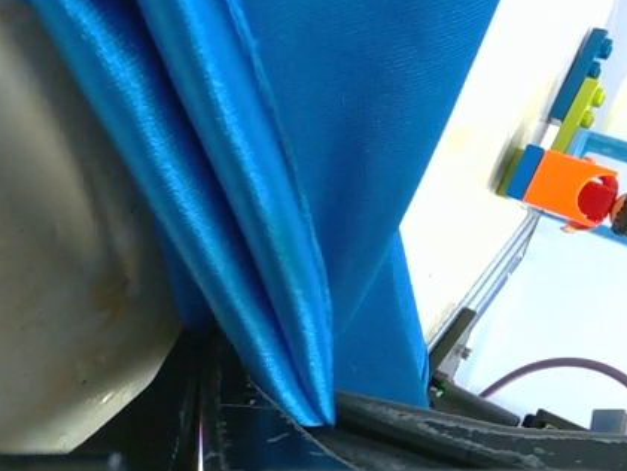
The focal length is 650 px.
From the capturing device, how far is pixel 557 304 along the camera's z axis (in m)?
0.719

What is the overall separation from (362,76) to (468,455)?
0.069 meters

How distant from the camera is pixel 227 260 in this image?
0.100 meters

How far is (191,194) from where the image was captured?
0.301 feet

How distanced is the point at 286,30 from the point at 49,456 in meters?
0.080

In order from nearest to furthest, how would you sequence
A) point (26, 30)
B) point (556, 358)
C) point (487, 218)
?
point (26, 30)
point (487, 218)
point (556, 358)

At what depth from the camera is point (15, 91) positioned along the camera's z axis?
3.14 inches

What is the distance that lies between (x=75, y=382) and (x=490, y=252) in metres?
0.440

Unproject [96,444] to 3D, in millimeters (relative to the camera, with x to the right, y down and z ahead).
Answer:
(-28, 27, 80)

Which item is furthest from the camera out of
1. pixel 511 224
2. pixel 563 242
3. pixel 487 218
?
pixel 563 242

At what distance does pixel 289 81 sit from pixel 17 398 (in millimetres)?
70

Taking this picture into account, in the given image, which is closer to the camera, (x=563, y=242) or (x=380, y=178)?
(x=380, y=178)

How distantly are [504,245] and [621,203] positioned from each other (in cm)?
16.5

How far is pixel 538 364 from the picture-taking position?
0.746 meters

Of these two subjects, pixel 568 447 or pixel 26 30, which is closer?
pixel 26 30

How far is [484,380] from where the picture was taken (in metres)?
0.787

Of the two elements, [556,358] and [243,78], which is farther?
[556,358]

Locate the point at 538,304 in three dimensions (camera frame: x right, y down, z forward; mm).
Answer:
(233, 74, 728)

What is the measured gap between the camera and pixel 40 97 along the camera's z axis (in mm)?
84

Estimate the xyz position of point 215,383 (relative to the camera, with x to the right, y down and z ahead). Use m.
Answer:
(-0.017, 0.025, 0.106)

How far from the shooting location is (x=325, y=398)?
0.403ft

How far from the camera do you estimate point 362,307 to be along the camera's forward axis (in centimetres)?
15.4
